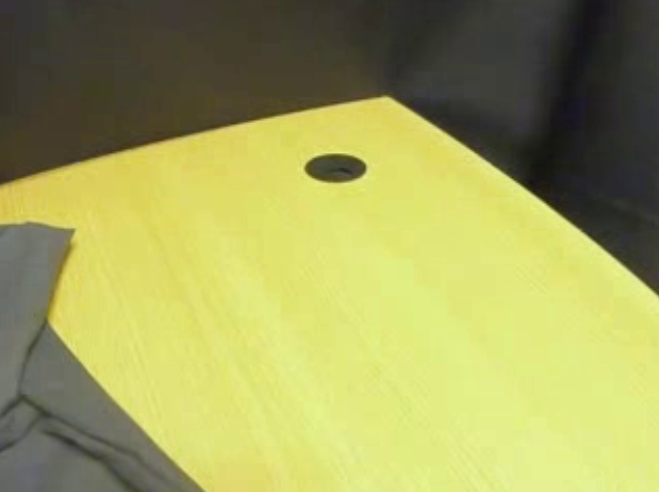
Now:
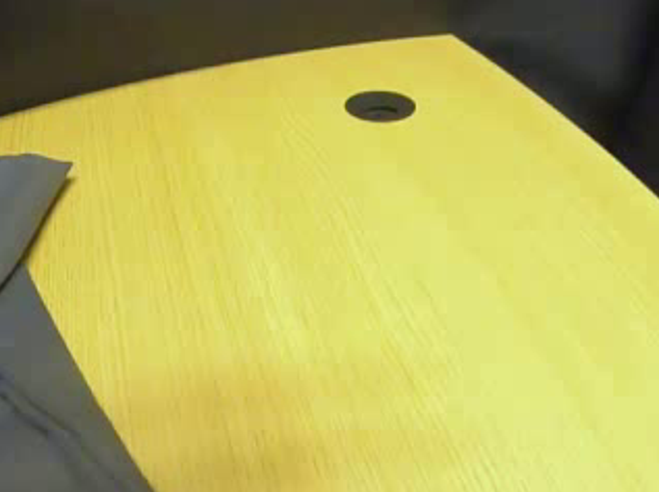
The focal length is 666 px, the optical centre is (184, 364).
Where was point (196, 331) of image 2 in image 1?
[215, 369]
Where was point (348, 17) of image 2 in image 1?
[300, 85]
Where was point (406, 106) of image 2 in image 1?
[358, 167]
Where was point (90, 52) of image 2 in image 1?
[73, 125]
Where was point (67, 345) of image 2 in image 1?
[102, 386]
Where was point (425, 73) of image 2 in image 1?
[370, 135]
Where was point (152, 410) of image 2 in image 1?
[191, 436]
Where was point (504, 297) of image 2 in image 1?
[466, 325]
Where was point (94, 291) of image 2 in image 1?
[115, 339]
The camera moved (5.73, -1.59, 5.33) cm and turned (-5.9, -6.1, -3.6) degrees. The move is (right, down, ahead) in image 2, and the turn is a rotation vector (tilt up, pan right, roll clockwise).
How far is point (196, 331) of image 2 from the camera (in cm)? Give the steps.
In image 1: (215, 369)
Lens distortion: small
Corrected for the turn = (215, 369) rotated by (5.9, 6.1, 3.6) degrees = (289, 304)
Parallax in x = 289 - 196 = 93 px
Pixels from centre = 289 - 184 = 105 px
Depth = (focal length × move right - pixels from centre × move ahead) / parallax = (666 × 5.73 - 105 × 5.33) / 93 = (3816.18 - 559.65) / 93 = 3256.53 / 93 = 35.0 cm
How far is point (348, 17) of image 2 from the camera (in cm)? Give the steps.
In image 1: (300, 85)
Lens distortion: too large to triangulate
Depth by eye ≈ 52.9 cm
